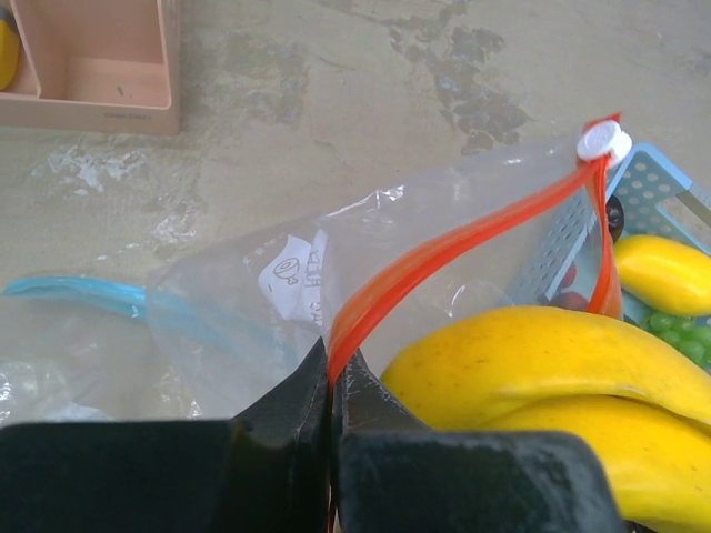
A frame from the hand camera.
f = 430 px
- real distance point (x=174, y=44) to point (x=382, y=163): 19.0cm.
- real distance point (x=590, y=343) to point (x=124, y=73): 38.1cm.
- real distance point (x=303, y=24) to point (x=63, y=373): 34.8cm.
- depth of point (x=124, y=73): 34.1cm.
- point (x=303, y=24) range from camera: 39.1cm.
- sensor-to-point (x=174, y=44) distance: 32.7cm.
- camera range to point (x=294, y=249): 35.2cm.
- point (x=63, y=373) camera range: 30.1cm.
